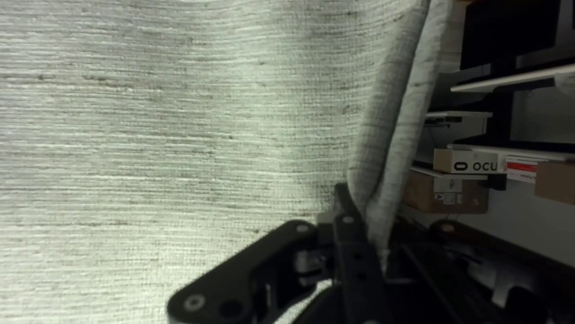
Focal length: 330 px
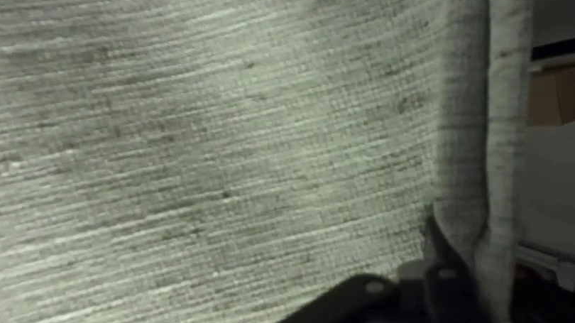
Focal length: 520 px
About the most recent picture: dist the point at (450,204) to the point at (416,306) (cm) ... 3.9
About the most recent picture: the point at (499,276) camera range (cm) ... 11.9
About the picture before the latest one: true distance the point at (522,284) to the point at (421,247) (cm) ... 3.1
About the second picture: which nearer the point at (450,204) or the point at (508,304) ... point at (508,304)
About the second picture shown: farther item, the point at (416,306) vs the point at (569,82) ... point at (569,82)
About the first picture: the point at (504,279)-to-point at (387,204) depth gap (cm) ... 3.0
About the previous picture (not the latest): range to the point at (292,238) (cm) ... 11.3
